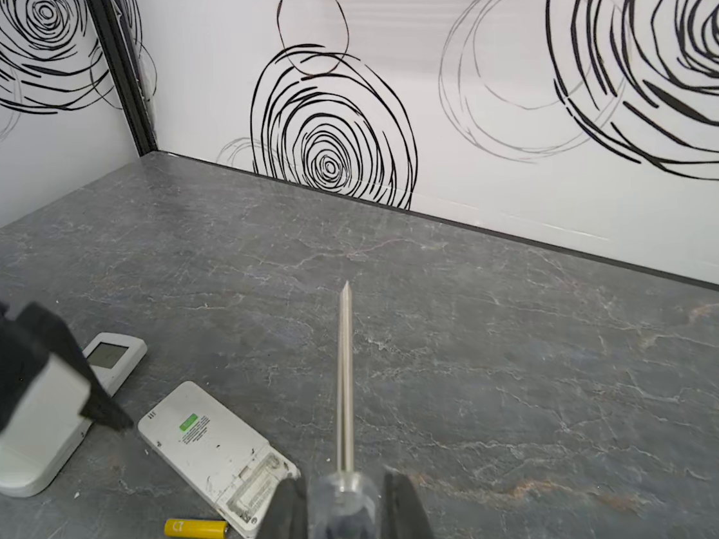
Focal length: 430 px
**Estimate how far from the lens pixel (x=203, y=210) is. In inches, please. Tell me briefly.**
Roughly 25 in from the viewpoint.

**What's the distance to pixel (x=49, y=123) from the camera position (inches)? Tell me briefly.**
Maybe 28 in.

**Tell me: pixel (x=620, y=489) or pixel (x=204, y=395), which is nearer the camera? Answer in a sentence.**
Pixel (x=620, y=489) is closer to the camera.

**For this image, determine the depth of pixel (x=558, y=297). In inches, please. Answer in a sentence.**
It's roughly 19 in from the lens.

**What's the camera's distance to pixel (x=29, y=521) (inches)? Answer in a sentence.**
The depth is 12 in.

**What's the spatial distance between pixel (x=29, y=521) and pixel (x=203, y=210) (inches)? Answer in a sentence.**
My estimate is 17 in.

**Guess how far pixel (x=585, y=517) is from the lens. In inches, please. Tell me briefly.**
Estimated at 12 in.

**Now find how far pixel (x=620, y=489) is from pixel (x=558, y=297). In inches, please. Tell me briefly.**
Straight line: 8 in.

